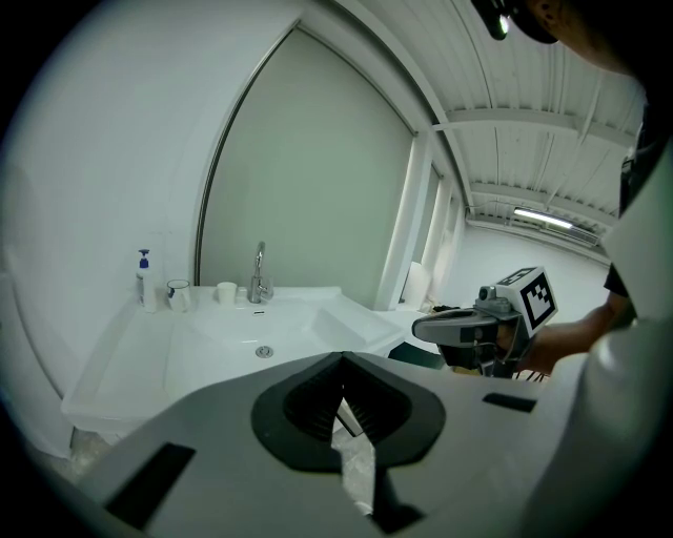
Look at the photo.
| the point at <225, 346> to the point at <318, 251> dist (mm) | 743 |
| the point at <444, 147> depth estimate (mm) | 1617 |
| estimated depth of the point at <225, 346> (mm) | 482 |
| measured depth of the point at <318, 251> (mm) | 1037 |
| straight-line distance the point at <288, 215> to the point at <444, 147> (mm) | 2339 |
